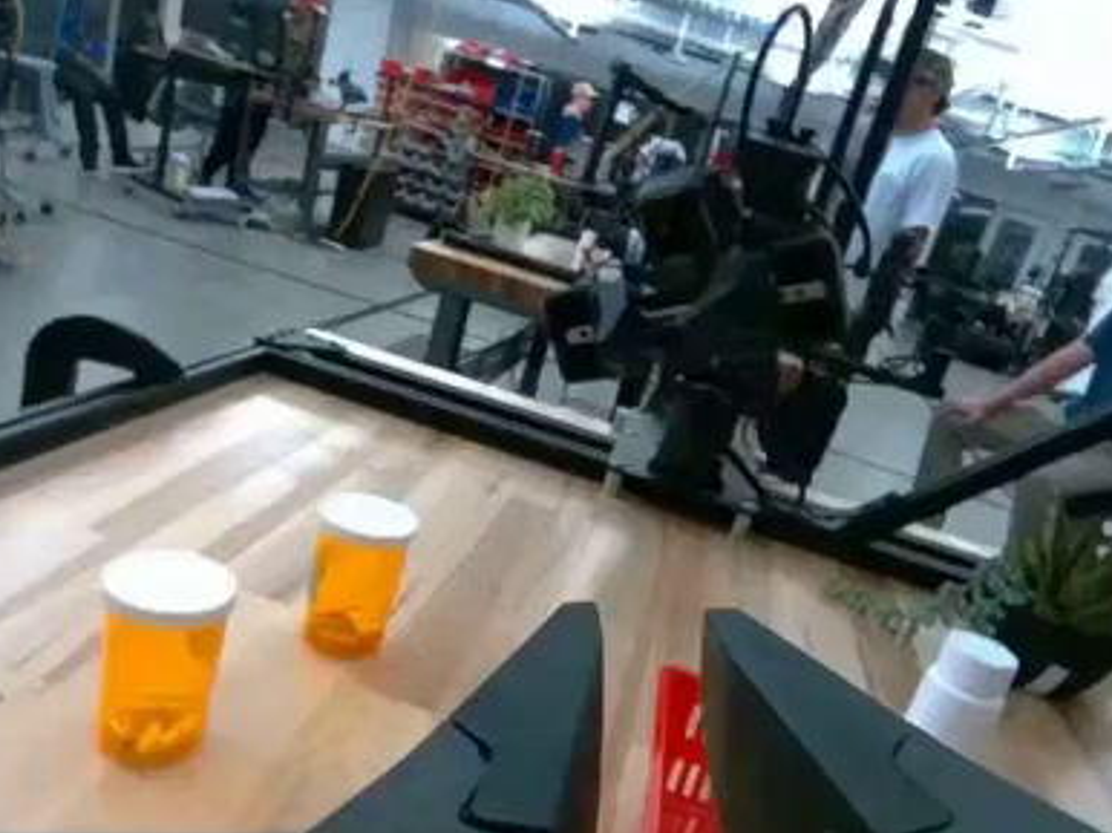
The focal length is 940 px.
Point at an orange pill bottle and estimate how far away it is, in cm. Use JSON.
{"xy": [171, 589], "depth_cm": 31.9}
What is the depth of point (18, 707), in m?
0.342
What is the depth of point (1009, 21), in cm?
362.1
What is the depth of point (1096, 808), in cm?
49.5
